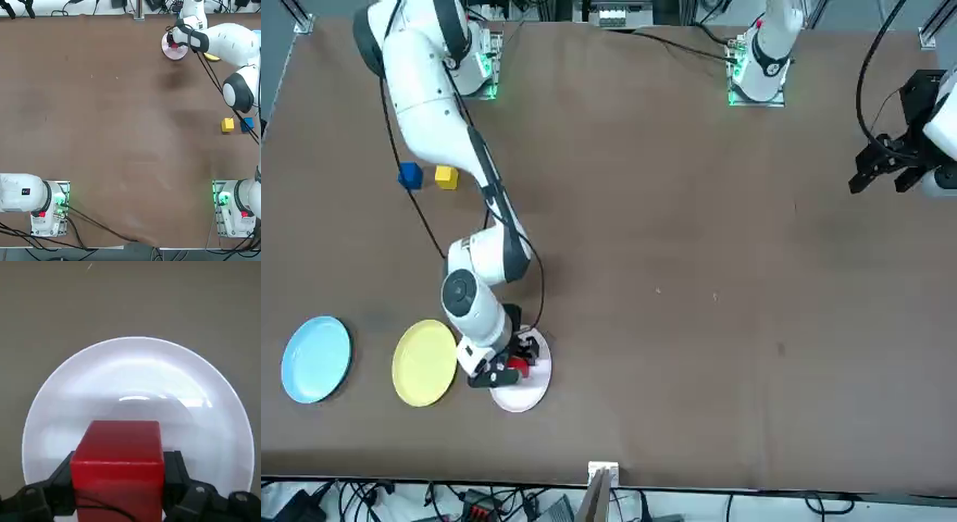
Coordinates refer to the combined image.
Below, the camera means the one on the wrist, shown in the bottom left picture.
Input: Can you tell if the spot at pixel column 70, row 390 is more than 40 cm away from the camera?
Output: No.
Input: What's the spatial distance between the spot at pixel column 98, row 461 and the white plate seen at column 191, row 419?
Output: Around 9.9 cm, point to point.
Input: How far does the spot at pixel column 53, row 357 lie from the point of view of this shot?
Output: The spot at pixel column 53, row 357 sits about 20.2 cm away.
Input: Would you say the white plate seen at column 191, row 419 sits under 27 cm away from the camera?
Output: Yes.
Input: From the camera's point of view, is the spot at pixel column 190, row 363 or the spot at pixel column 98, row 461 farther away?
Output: The spot at pixel column 190, row 363, it's more distant.
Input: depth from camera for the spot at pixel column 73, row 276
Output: It's roughly 20.6 cm from the lens.
